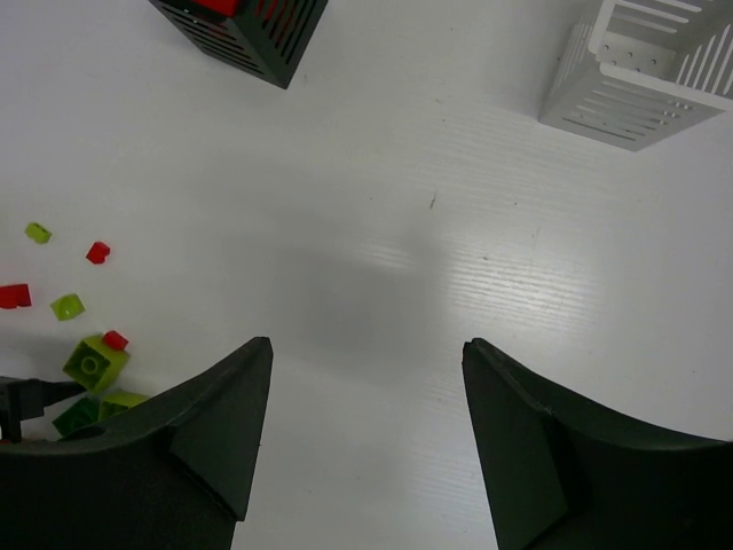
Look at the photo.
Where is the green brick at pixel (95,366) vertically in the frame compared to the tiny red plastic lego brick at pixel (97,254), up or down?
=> Down
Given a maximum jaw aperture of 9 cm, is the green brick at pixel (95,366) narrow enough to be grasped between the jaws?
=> Yes
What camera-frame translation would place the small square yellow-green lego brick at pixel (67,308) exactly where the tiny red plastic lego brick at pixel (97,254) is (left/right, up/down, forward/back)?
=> Right: 2.5 cm; up: 4.3 cm; back: 0.1 cm
